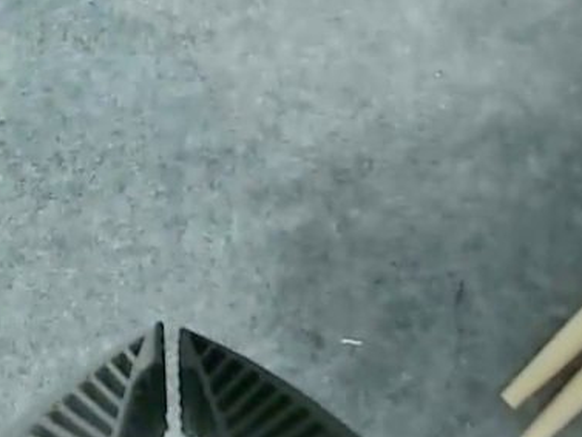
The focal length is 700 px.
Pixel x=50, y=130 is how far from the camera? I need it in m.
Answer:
0.182
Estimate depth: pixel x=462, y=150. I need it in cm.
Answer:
16.4
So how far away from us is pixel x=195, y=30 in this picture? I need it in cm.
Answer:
17.8
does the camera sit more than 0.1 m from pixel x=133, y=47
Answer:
yep
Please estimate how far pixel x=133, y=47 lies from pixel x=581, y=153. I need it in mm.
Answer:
110
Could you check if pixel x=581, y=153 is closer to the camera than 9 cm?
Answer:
nope
